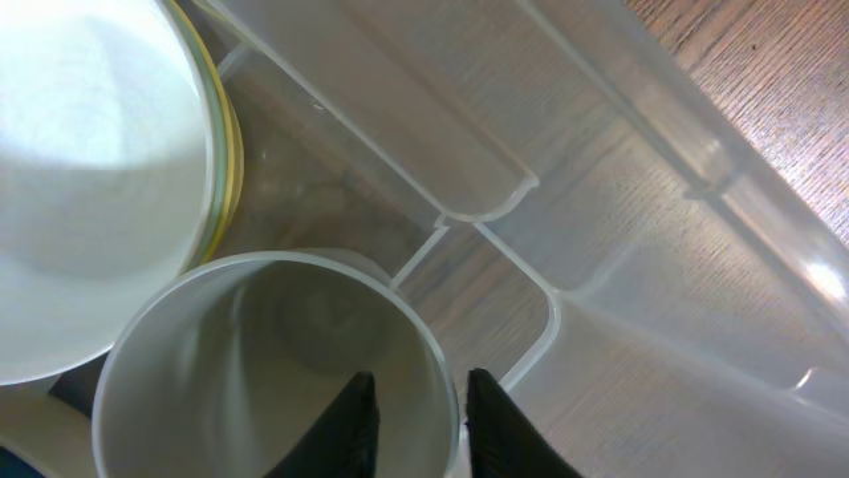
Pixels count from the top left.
How much more forward travel do the fingers need to be level with the white bowl @ (108,170)? Round it. Answer in a sentence.
Answer:
That'd be 7 centimeters.
What distance is the container @ (597,260) from the robot's fingertips? Round it. Tell me briefly.
Answer:
Around 13 centimeters, I'd say.
Where's the white bowl @ (108,170) relative to the claw, left or right? Tell me briefly.
Answer:
Should be left.
